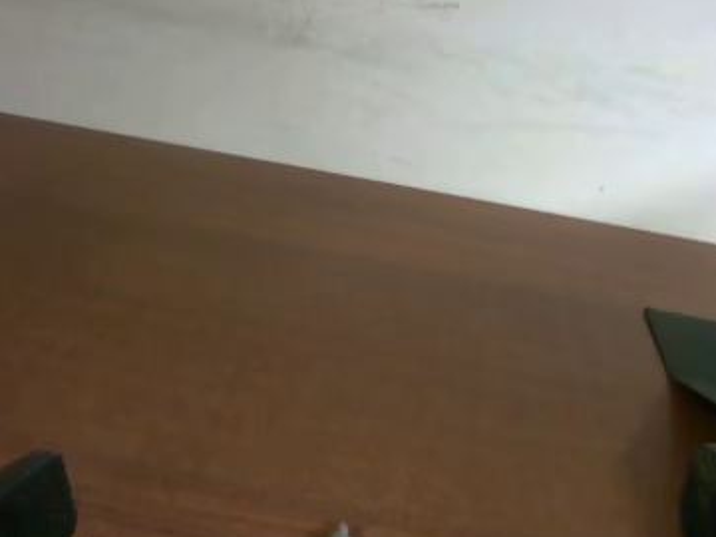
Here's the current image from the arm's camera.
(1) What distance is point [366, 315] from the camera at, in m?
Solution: I'd estimate 0.438 metres.
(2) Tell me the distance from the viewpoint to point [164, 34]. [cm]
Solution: It's roughly 59.1 centimetres from the lens.
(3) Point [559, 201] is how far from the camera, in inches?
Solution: Maybe 24.3 inches.
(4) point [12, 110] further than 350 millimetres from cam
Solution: Yep
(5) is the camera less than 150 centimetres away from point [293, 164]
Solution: Yep
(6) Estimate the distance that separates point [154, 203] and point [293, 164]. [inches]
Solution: Around 6.1 inches, point to point.
